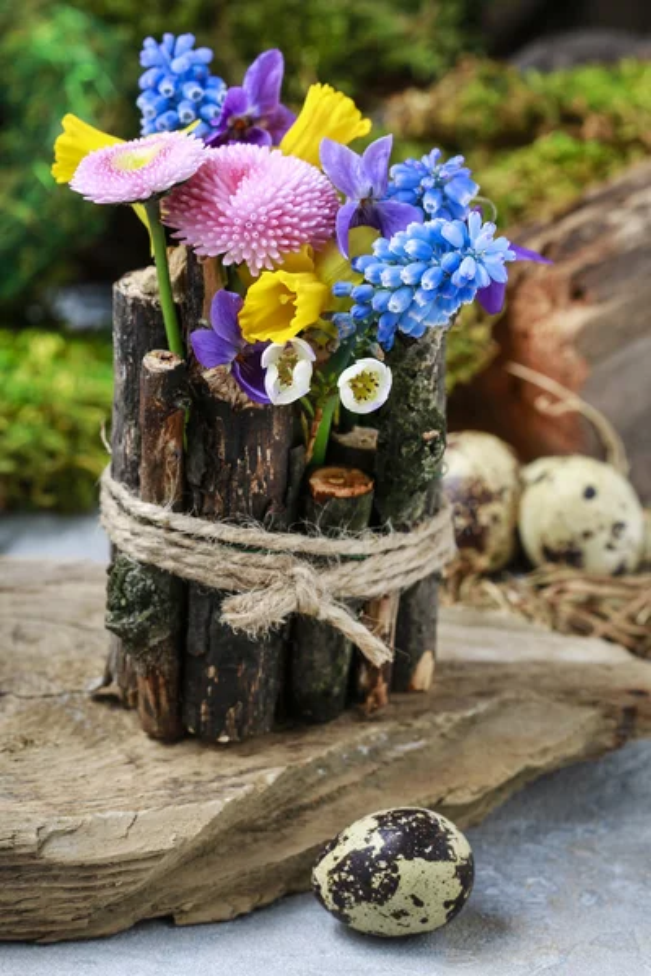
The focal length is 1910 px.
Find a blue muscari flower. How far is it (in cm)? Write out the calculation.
Position in the image: (423, 275)
Edges: (336, 319), (505, 238)
Size in pixels = sqrt((505 - 336)**2 + (319 - 238)**2) = 187 px
Real size ~ 3.8 cm
Distance = focal length * real size / size in pixels = 1910 * 3.8 / 187 = 38.8 cm
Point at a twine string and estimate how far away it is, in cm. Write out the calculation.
Position in the image: (279, 563)
Edges: (109, 537), (441, 570)
Size in pixels = sqrt((441 - 109)**2 + (570 - 537)**2) = 334 px
Real size ~ 7.3 cm
Distance = focal length * real size / size in pixels = 1910 * 7.3 / 334 = 41.7 cm
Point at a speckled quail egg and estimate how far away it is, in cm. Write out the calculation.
Position in the image: (396, 872)
Edges: (313, 885), (472, 861)
Size in pixels = sqrt((472 - 313)**2 + (885 - 861)**2) = 161 px
Real size ~ 3.4 cm
Distance = focal length * real size / size in pixels = 1910 * 3.4 / 161 = 40.3 cm
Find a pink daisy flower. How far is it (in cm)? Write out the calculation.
Position in the image: (253, 207)
Edges: (165, 209), (337, 204)
Size in pixels = sqrt((337 - 165)**2 + (209 - 204)**2) = 172 px
Real size ~ 3.6 cm
Distance = focal length * real size / size in pixels = 1910 * 3.6 / 172 = 40.0 cm
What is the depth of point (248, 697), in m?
0.432
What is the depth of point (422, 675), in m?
0.463
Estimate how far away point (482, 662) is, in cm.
48.2
